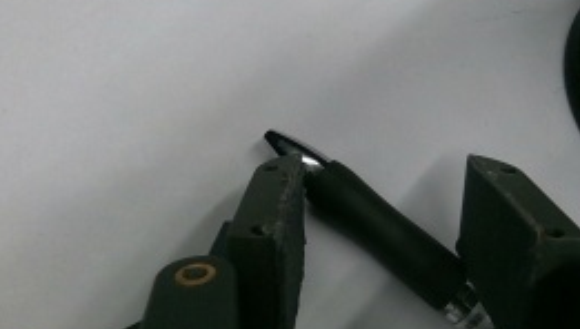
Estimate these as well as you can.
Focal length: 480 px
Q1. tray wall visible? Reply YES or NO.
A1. NO.

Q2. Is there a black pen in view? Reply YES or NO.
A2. YES.

